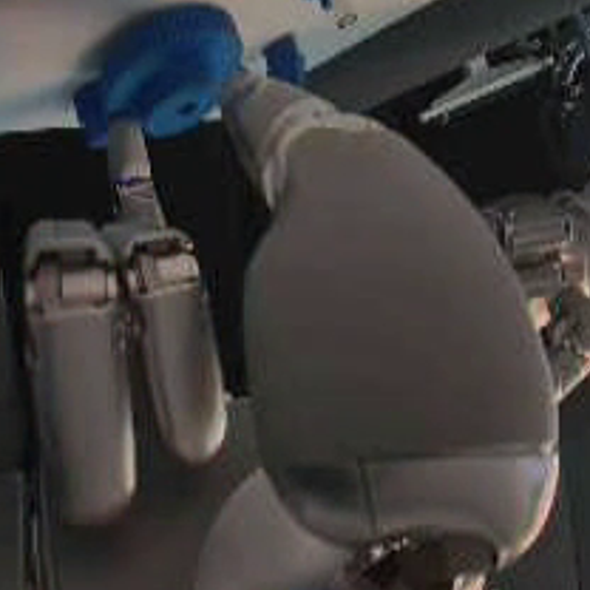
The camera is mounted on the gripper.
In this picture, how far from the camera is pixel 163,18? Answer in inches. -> approx. 4.2 in
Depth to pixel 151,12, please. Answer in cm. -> approx. 10.6 cm
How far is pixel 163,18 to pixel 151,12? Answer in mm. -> approx. 4 mm
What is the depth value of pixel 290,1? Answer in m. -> approx. 0.139 m
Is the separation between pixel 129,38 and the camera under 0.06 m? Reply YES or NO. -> NO
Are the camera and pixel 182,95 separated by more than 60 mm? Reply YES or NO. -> YES
